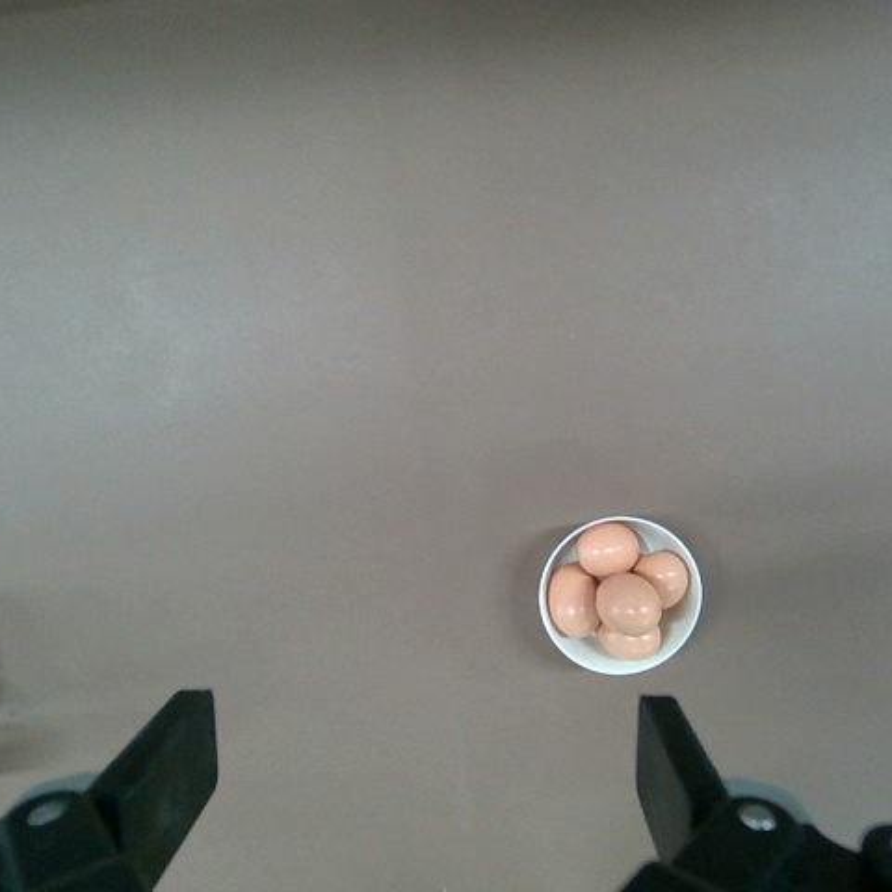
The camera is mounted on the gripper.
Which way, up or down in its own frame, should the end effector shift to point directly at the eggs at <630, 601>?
down
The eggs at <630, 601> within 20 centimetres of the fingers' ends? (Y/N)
N
